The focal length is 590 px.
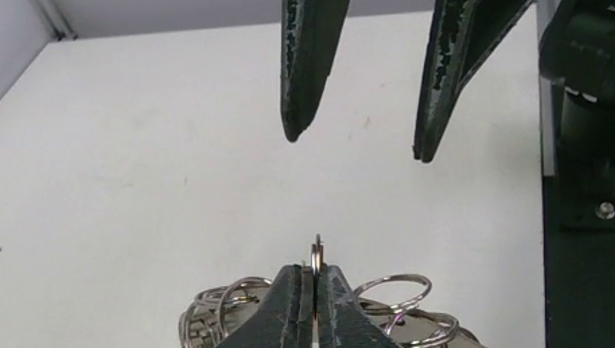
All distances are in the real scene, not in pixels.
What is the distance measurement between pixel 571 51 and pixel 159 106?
46.4 centimetres

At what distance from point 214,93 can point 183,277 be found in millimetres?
260

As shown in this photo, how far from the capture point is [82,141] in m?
0.693

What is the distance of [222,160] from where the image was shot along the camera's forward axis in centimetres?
61.1

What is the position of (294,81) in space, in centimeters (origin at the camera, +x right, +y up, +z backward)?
(-0.3, 2.4, -15.3)

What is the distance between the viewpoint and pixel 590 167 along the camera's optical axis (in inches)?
19.12

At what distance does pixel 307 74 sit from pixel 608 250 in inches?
14.56

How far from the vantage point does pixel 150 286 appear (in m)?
0.516

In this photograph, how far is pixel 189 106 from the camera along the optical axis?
2.269ft

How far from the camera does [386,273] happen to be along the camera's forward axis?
18.48 inches

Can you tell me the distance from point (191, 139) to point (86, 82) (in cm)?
23.1

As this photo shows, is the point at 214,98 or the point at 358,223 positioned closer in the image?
the point at 358,223

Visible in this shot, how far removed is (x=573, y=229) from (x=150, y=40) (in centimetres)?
61.1

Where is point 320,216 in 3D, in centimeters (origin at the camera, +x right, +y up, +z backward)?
(1.2, -3.9, -52.6)

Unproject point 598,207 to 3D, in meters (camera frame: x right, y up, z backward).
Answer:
(0.232, -0.027, -0.458)

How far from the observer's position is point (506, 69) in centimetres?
61.0

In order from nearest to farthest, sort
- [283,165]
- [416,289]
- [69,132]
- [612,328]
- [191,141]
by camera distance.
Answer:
[612,328], [416,289], [283,165], [191,141], [69,132]

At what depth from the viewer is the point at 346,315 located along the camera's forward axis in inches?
4.14

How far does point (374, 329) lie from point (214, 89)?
0.630 meters

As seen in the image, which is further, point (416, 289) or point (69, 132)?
point (69, 132)

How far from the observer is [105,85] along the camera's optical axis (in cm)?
77.3

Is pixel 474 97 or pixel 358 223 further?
pixel 474 97

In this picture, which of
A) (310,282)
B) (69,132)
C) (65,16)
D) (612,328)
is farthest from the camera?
(65,16)
